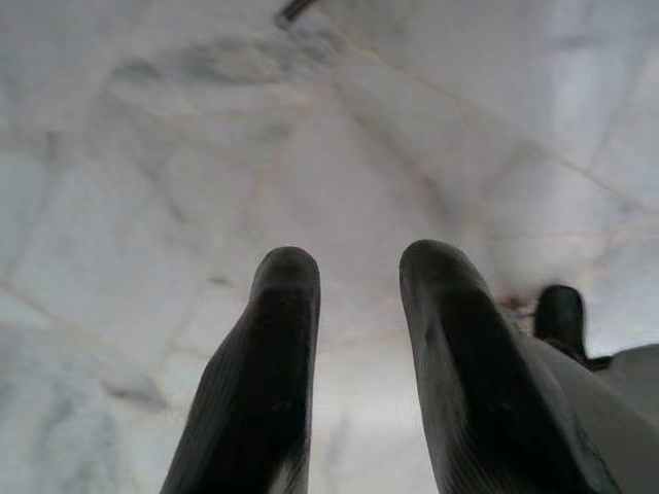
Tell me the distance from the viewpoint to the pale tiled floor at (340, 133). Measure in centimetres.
63.4 cm, roughly.
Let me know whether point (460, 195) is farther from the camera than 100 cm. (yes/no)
no
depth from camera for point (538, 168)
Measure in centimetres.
Its depth is about 60.1 cm.
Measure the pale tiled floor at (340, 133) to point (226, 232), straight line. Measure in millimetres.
Around 233 mm.
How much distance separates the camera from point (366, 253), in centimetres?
63.2 cm or so.
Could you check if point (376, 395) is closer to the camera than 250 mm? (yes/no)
no
